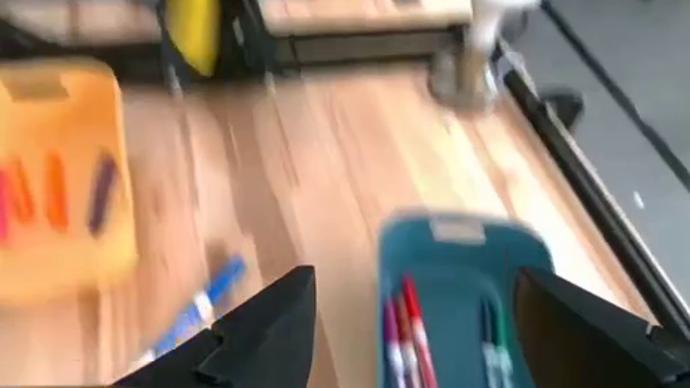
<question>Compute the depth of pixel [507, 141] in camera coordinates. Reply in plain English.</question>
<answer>The distance from the camera to pixel [507, 141] is 58.2 centimetres.</answer>
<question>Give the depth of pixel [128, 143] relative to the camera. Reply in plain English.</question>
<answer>Measured from the camera, pixel [128, 143] is 52.0 centimetres away.</answer>
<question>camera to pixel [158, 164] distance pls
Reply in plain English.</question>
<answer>Along the camera's viewing axis, pixel [158, 164] is 50.8 centimetres out.</answer>
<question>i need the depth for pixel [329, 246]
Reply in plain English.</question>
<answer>Pixel [329, 246] has a depth from the camera of 46.7 centimetres.</answer>
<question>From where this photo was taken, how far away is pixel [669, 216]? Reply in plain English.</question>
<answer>In camera coordinates, pixel [669, 216] has a depth of 169.9 centimetres.</answer>
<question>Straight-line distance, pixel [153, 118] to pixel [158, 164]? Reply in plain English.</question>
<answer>The actual distance between pixel [153, 118] and pixel [158, 164] is close to 6.8 centimetres.</answer>
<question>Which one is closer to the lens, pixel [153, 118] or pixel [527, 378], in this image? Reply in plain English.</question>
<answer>Of pixel [153, 118] and pixel [527, 378], the lower depth value goes to pixel [527, 378].</answer>
